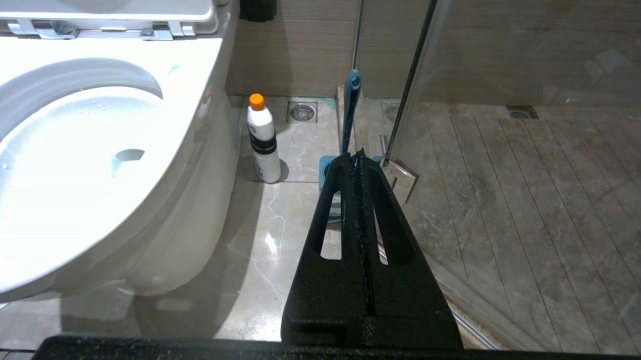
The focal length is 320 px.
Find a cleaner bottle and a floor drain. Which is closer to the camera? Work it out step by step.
Cleaner bottle: at (259, 115), depth ≈ 72.2 cm
Floor drain: at (301, 110), depth ≈ 107.2 cm
Comparison: 72.2 < 107.2
Closer to the camera: cleaner bottle
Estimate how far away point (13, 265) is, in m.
0.328
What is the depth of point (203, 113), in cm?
50.5
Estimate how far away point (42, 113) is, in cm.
54.9
